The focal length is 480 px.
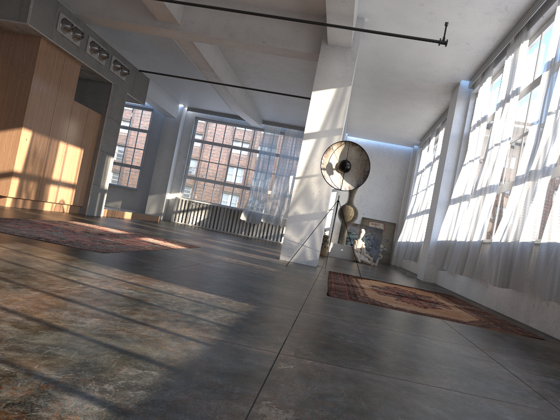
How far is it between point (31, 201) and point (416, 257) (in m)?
8.08

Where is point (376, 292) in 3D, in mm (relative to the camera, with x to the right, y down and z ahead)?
(812, 766, 5174)

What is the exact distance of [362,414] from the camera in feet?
4.57

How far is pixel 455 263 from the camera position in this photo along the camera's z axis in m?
7.16

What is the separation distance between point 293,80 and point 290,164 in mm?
5201

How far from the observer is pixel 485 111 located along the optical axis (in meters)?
8.04

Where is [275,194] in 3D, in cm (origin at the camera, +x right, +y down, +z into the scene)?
(-83, -88, 1619)

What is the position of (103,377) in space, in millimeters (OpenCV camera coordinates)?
(-527, 420, 1294)

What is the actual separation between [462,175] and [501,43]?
2309 mm

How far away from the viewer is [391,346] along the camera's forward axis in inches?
96.9

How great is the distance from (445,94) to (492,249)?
223 inches

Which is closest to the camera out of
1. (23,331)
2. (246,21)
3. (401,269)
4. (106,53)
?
(23,331)

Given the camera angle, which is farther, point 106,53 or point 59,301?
point 106,53

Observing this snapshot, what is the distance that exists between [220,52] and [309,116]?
3878 mm

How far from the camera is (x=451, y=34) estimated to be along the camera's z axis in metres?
7.59

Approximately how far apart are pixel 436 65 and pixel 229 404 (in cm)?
876

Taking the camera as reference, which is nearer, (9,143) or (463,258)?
(463,258)

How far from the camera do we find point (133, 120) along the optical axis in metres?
17.0

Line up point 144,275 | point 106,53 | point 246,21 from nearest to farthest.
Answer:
point 144,275
point 246,21
point 106,53

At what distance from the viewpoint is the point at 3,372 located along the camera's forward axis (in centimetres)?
120

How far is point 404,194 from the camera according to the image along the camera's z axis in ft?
52.2

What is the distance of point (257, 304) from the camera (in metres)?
2.95

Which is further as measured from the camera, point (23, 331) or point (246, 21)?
point (246, 21)
